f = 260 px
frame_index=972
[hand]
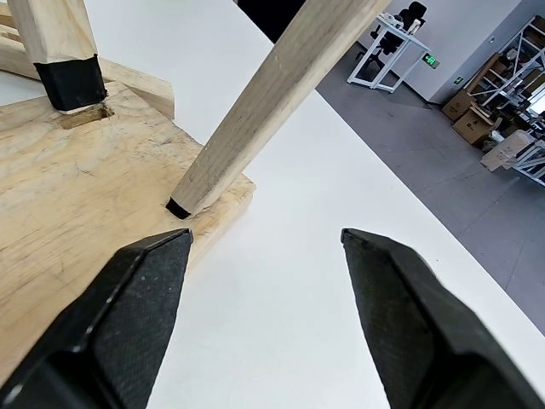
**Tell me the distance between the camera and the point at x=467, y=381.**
Roughly 4.8 centimeters from the viewpoint.

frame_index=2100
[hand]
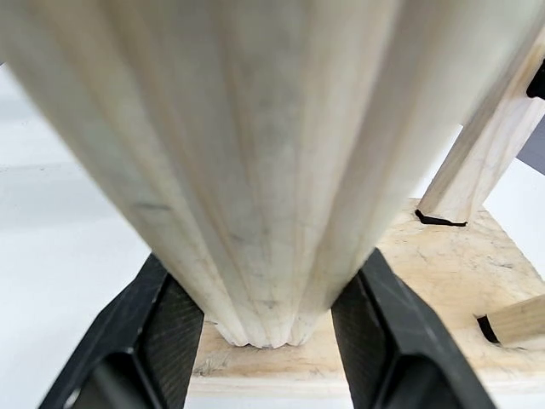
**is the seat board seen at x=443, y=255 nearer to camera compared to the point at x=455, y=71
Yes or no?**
no

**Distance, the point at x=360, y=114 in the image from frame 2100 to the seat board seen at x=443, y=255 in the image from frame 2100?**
Looks like 17.9 centimeters.

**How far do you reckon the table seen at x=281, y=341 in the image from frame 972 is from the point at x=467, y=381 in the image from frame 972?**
Straight line: 13.2 centimeters.

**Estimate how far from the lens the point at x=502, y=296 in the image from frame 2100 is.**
About 14.7 centimeters from the camera.

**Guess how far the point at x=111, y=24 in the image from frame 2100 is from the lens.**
Roughly 2.9 centimeters.

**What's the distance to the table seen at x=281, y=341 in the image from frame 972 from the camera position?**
I'd estimate 16.7 centimeters.

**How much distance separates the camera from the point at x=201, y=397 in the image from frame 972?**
It's 13.3 centimeters away.

